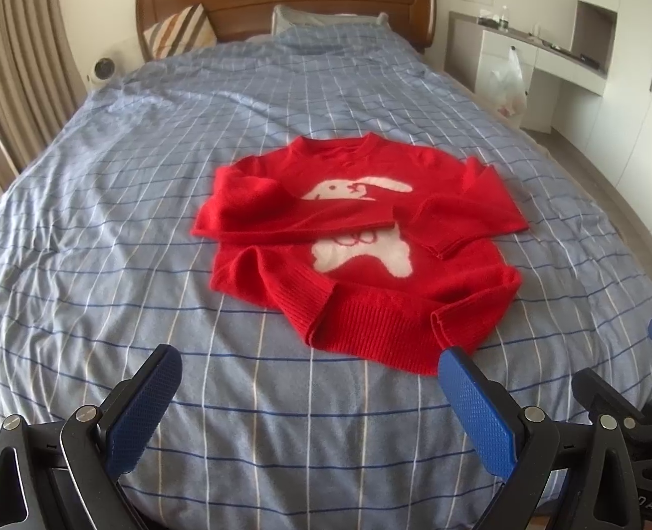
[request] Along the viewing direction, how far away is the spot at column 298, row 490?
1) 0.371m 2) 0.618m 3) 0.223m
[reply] 3) 0.223m
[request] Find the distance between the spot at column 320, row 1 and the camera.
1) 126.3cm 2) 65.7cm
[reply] 1) 126.3cm
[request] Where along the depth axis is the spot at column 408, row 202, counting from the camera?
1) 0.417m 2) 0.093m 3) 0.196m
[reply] 1) 0.417m
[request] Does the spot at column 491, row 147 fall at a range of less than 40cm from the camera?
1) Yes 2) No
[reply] 2) No
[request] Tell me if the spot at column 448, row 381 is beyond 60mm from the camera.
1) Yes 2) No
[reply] 1) Yes
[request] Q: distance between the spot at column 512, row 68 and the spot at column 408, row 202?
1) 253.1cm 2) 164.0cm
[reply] 2) 164.0cm
